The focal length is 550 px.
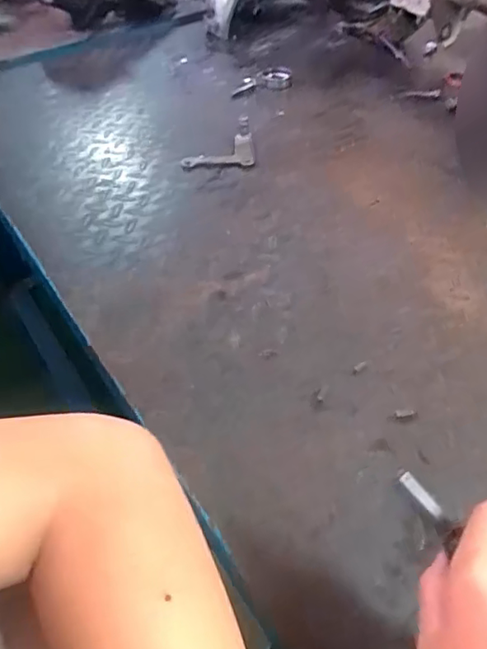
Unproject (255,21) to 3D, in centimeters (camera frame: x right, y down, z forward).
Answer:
(2.7, -66.2, 118.9)

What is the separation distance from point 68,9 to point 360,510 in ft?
4.23

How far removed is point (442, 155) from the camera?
2.700 feet

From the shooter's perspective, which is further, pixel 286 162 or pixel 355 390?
pixel 286 162

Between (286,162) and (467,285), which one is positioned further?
(286,162)

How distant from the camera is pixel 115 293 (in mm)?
558

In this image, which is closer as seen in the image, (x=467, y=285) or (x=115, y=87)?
(x=467, y=285)

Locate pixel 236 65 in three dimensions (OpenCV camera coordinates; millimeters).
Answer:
(-15, -513, 1081)

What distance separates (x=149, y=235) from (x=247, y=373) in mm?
245

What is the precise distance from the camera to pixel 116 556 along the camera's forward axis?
232 millimetres

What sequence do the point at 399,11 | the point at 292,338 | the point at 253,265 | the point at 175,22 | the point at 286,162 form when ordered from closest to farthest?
the point at 292,338, the point at 253,265, the point at 286,162, the point at 399,11, the point at 175,22

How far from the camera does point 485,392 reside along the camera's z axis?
0.47 m

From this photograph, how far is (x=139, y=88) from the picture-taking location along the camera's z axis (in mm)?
997

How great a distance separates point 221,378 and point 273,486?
112mm

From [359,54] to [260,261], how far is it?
660 millimetres

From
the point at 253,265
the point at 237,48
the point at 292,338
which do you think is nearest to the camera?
the point at 292,338

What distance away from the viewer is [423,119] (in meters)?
0.84

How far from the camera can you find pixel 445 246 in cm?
61.8

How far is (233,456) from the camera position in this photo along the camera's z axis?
0.43m

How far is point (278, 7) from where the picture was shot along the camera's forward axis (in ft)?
4.04

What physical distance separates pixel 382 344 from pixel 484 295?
0.435ft

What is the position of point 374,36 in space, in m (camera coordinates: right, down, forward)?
(0.251, -0.552, 1.052)

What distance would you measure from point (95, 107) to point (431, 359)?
0.72 meters
